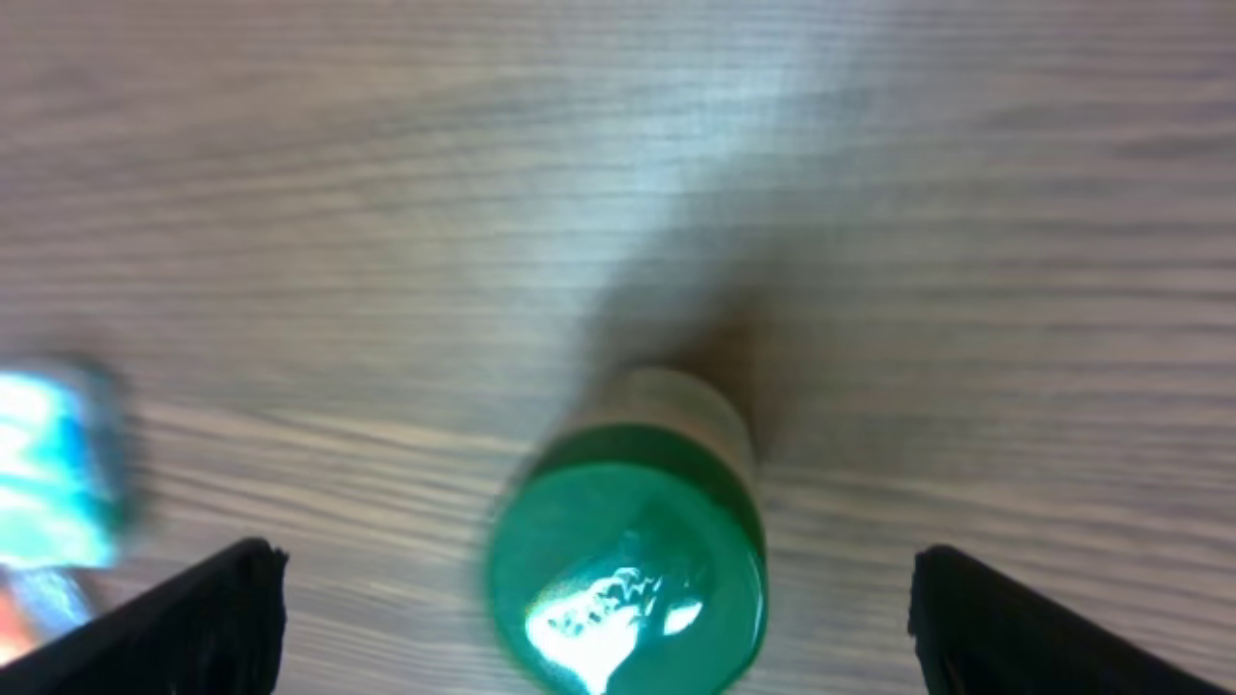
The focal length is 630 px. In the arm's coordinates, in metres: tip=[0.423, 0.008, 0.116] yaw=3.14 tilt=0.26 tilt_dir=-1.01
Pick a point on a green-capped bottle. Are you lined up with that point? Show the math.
Green-capped bottle: pixel (624, 568)
Where the gripper would land: (631, 497)
Gap right in the image ≈ -0.001 m
Gap up in the image ≈ -0.014 m
Image right, in the arm's axes = (cos(yaw), sin(yaw)) = (cos(3.14), sin(3.14)) = (-1.000, 0.002)
Image up, in the arm's axes = (-sin(yaw), cos(yaw)) = (-0.002, -1.000)
Move = gap right × image right + gap up × image up = -0.001 × (-1.000, 0.002) + (-0.014) × (-0.002, -1.000) = (0.001, 0.014) m
New position = tip + move = (0.423, 0.008) + (0.001, 0.014) = (0.424, 0.022) m
Distance to move = √(0.001² + 0.014²) = 0.014 m
Lined up (within 0.02 m)? 0.014 < 0.02, so yes
